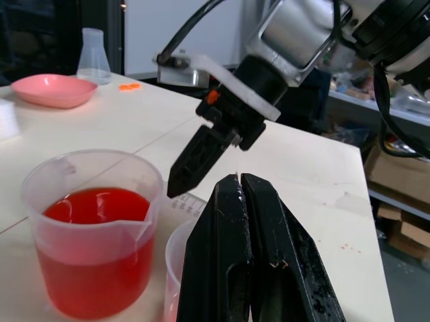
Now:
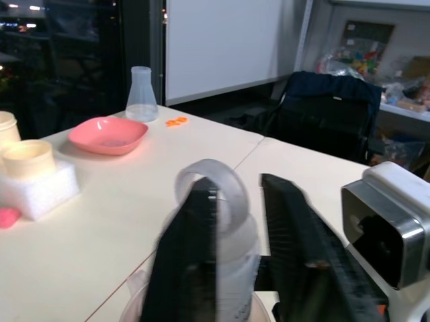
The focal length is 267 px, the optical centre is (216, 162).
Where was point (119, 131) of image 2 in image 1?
[68, 89]
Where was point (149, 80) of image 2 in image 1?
[101, 43]
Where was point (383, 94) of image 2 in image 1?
[333, 81]
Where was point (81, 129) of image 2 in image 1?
[27, 82]
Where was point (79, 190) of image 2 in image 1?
[20, 132]
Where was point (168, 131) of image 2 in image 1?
[119, 94]
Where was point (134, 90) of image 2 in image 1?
[86, 53]
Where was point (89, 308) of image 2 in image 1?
[18, 216]
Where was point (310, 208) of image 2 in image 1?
on the gripper
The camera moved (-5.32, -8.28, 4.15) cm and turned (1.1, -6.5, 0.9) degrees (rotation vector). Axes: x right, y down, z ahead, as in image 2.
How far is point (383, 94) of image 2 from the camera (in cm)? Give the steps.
Same point in image 1: (333, 81)
Lens distortion: small
With the camera's turn undone = (333, 81) rotated by (-1.1, 6.5, -0.9) degrees = (369, 80)
Parallax in x = 369 - 383 = -14 px
Pixels from centre = 369 - 216 = 153 px
Depth = (focal length * move right - pixels from centre * move ahead) / parallax = (267 * (-5.32) - 153 * 4.15) / (-14) = (-1420.44 - 634.95) / (-14) = -2055.39 / (-14) = 146.8 cm
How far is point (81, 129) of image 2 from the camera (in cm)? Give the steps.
Same point in image 1: (27, 82)
Lens distortion: small
With the camera's turn undone = (27, 82) rotated by (-1.1, 6.5, -0.9) degrees = (69, 95)
Parallax in y = 95 - 129 = -34 px
Pixels from centre = 95 - 162 = -67 px
Depth = (focal length * move down - pixels from centre * move ahead) / parallax = (267 * (-8.28) - (-67) * 4.15) / (-34) = (-2210.76 - (-278.05)) / (-34) = -1932.71 / (-34) = 56.8 cm
